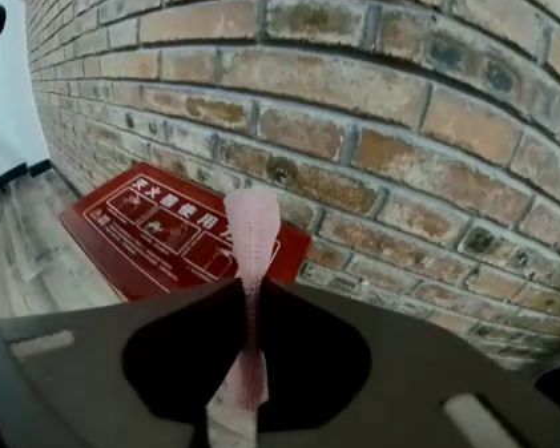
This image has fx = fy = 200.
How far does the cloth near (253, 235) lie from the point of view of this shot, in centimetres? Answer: 10.4
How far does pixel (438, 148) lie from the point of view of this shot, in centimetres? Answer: 17.5
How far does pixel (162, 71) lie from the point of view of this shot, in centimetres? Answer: 22.5
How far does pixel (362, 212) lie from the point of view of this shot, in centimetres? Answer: 25.5
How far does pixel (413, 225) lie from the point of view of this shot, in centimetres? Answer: 23.9
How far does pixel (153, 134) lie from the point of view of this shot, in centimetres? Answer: 31.6
